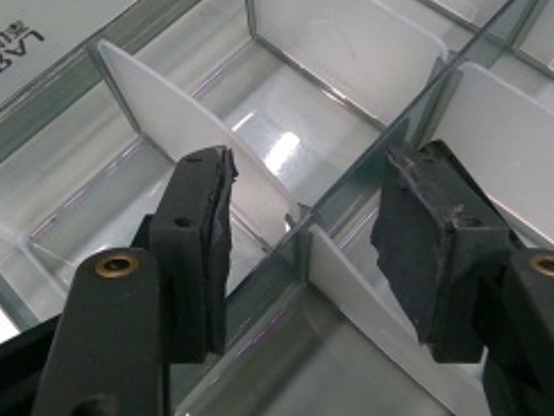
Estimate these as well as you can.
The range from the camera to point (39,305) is 12.4 cm.
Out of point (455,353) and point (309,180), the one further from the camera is point (309,180).
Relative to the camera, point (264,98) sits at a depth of 14.9 cm.
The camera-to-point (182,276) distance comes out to 6.9 cm.
